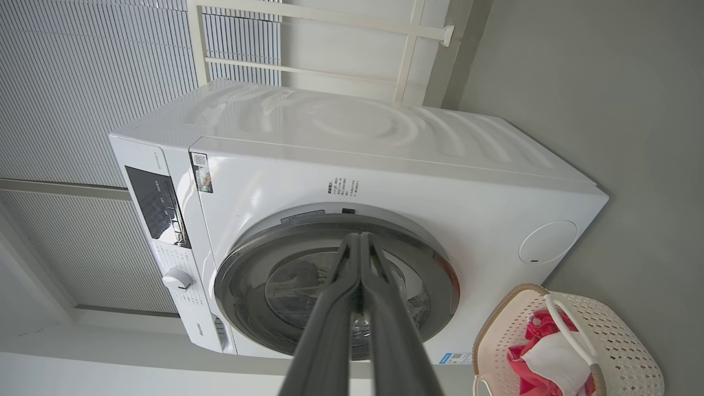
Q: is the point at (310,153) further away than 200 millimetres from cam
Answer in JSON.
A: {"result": true}
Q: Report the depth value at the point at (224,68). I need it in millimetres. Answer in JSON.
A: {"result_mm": 1070}
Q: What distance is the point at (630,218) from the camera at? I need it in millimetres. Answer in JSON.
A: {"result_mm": 388}
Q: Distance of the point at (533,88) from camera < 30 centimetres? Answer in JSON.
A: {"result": false}
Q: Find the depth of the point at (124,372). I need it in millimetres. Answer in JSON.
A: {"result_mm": 1648}
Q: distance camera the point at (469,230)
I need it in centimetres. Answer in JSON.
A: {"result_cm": 44.1}
